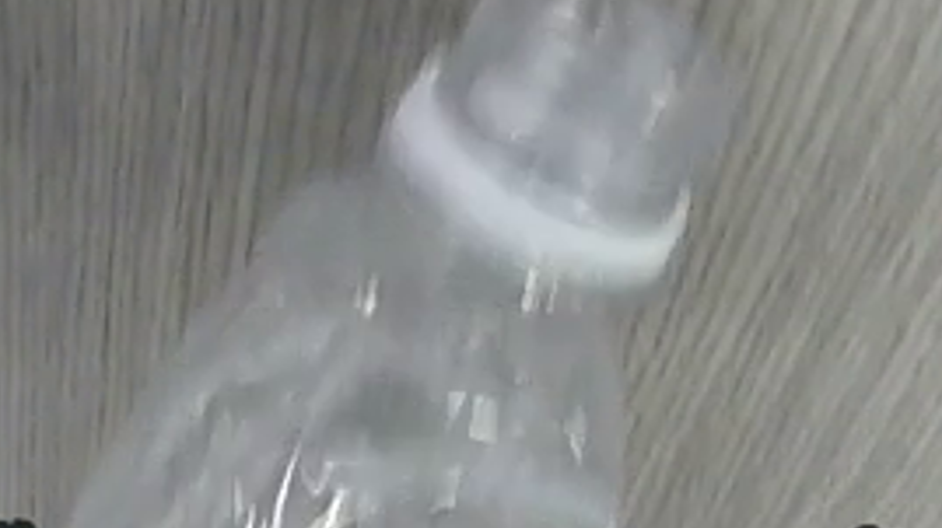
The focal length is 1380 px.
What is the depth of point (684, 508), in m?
0.222
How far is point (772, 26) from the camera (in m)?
0.163
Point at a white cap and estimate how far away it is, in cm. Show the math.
Location: (558, 134)
Endpoints: (437, 58), (687, 183)
Size in pixels = sqrt((687 - 437)**2 + (183 - 58)**2) = 280 px
Physical size ~ 3.7 cm
Depth = focal length * physical size / size in pixels = 1380 * 3.7 / 280 = 18.2 cm
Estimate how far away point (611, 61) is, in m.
0.166
